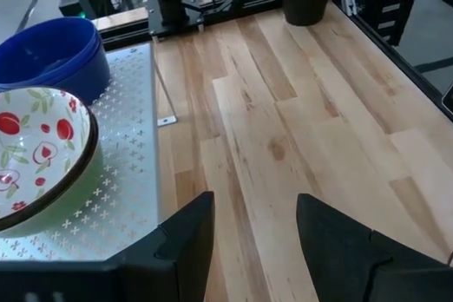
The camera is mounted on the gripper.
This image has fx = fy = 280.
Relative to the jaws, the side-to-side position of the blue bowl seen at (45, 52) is 9.5 inches left.
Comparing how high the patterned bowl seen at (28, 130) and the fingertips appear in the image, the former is higher.
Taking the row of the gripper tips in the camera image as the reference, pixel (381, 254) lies below it.
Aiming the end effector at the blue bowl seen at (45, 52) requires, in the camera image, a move up.
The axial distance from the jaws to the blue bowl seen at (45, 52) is 10.4 inches.
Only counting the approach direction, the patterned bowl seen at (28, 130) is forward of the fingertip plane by 5.3 inches.
